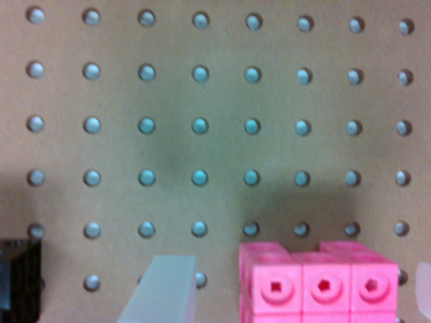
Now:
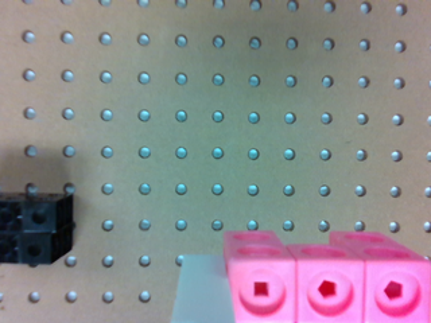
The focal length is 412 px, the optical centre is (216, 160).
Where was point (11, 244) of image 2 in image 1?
out of view
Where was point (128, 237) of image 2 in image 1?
[122, 300]
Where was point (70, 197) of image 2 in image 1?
[37, 244]
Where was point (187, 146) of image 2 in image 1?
[207, 168]
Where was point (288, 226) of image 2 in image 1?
hidden
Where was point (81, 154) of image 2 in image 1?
[54, 181]
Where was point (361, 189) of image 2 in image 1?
out of view
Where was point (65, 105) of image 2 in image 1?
[31, 112]
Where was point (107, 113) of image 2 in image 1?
[92, 123]
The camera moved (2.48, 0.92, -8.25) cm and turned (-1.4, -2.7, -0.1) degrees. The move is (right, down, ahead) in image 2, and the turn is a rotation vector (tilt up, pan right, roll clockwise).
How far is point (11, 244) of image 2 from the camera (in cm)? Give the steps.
Same point in image 1: out of view, so can't triangulate
Estimated depth ≈ 24.8 cm
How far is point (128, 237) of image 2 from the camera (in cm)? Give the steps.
Same point in image 1: (122, 300)
Lens distortion: small
With the camera's turn undone = (122, 300) rotated by (1.4, 2.7, 0.1) degrees = (143, 287)
Parallax in y = 287 − 237 = 50 px
Pixels from centre = 287 − 160 = 127 px
Depth = (focal length × move down − pixels from centre × move ahead) ÷ parallax = (412 × 0.92 − 127 × (-8.25)) ÷ 50 = (379.04 − (-1047.75)) ÷ 50 = 1426.79 ÷ 50 = 28.5 cm
